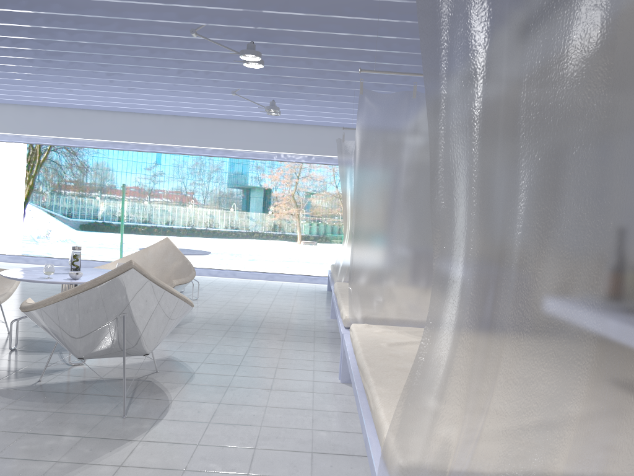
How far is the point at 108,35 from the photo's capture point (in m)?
4.91

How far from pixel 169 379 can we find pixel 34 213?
27.3ft

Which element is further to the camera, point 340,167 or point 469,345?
point 340,167

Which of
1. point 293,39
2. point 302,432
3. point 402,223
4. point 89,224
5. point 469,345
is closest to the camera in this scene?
point 469,345

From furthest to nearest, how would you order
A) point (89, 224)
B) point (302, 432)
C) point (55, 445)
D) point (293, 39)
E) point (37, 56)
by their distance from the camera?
point (89, 224), point (37, 56), point (293, 39), point (302, 432), point (55, 445)

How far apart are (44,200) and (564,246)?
10.6 m

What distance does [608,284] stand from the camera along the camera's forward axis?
4.15 feet

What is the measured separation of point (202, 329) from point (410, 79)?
10.6 feet

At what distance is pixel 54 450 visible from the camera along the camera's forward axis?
2245 millimetres

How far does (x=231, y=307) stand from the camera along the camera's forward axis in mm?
5971

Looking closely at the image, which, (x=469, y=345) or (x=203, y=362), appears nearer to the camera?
(x=469, y=345)

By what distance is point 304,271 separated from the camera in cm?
1031

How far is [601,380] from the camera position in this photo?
1277 millimetres

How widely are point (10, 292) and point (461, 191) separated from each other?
12.5 feet

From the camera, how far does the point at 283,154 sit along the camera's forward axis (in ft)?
28.2

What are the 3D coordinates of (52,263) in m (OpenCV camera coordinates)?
(-4.16, 0.40, 8.65)

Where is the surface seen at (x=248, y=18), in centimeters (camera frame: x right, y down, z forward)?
(-53, -169, 422)

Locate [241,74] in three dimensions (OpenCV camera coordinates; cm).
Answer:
(-82, -178, 596)

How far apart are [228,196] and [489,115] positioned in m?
9.27

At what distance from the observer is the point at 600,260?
126cm

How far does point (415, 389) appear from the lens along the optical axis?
1345 mm

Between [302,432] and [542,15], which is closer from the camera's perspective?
[542,15]

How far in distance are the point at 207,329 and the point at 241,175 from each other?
584 centimetres
